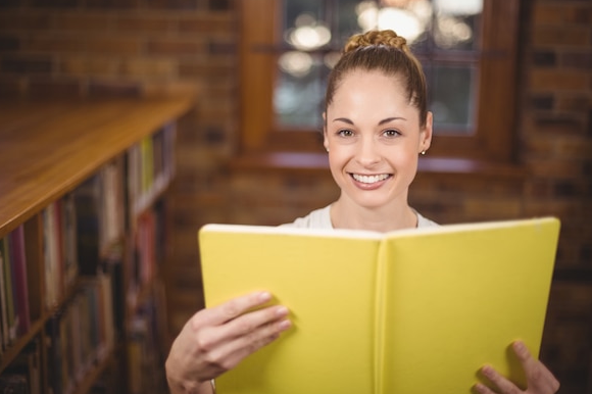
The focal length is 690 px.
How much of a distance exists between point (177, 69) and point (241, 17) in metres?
0.34

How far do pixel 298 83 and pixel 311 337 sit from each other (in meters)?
1.98

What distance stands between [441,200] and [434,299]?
1.86 m

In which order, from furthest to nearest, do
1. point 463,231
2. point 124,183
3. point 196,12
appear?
point 196,12
point 124,183
point 463,231

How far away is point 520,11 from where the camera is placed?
9.07ft

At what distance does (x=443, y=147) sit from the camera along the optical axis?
116 inches

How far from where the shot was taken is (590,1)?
8.76 feet

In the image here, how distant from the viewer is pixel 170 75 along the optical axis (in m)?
2.81

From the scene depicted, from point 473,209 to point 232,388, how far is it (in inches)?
76.8

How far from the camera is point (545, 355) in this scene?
2.92 m

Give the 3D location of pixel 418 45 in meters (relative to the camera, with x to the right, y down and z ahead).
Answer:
(0.51, -0.63, 2.87)

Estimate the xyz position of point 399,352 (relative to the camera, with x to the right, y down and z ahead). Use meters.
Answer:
(0.16, 0.24, 1.07)

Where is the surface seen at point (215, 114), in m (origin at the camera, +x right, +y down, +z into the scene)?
(-0.33, -0.34, 2.85)

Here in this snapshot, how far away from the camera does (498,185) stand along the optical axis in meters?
2.83

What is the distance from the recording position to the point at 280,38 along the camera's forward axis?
2889mm

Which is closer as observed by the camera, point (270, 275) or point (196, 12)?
point (270, 275)

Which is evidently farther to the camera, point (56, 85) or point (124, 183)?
point (56, 85)

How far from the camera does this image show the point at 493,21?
2.83 m

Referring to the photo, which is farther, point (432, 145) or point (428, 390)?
point (432, 145)

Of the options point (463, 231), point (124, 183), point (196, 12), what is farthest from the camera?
point (196, 12)

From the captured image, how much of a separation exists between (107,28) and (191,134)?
0.54 metres

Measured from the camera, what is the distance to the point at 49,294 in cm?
158

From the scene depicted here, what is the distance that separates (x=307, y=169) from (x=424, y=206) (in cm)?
51
